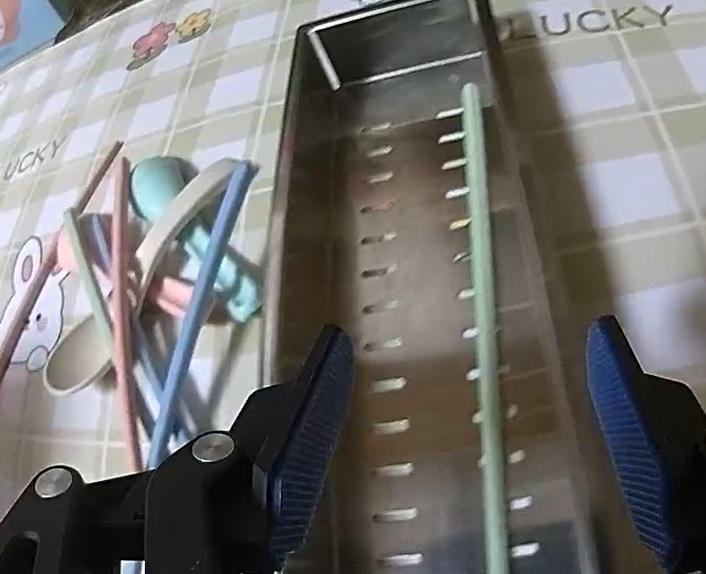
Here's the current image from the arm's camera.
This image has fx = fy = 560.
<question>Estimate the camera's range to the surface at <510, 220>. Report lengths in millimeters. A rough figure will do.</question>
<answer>I'd estimate 216 mm.</answer>
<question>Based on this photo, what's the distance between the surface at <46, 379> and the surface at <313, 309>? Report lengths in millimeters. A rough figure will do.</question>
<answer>About 140 mm apart.</answer>
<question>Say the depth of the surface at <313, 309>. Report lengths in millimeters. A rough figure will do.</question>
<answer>I'd say 212 mm.</answer>
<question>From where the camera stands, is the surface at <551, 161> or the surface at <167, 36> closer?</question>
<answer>It looks like the surface at <551, 161> is nearer.</answer>
